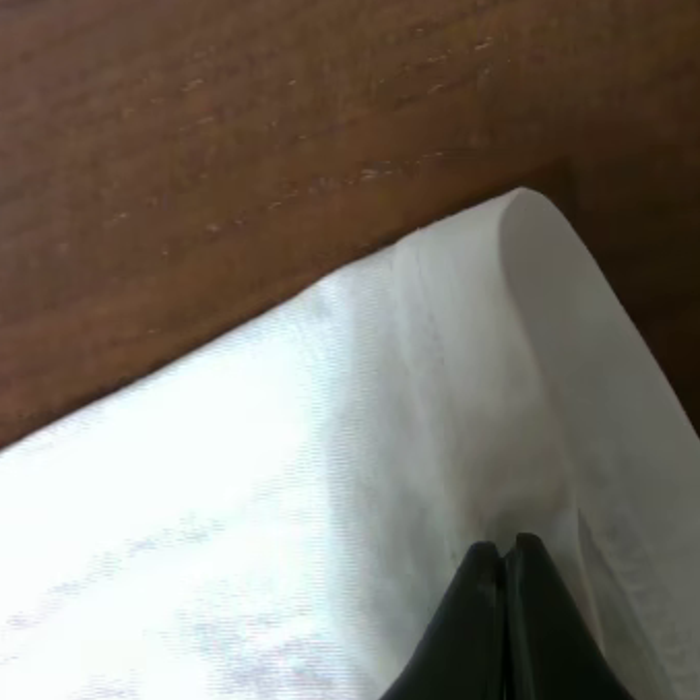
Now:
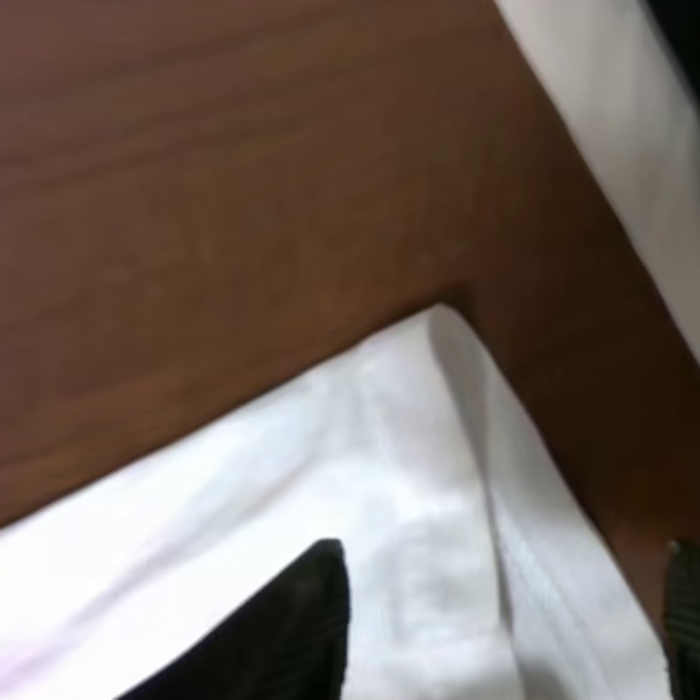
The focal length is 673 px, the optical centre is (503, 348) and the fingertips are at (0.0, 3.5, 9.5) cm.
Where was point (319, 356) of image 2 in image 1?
[342, 260]
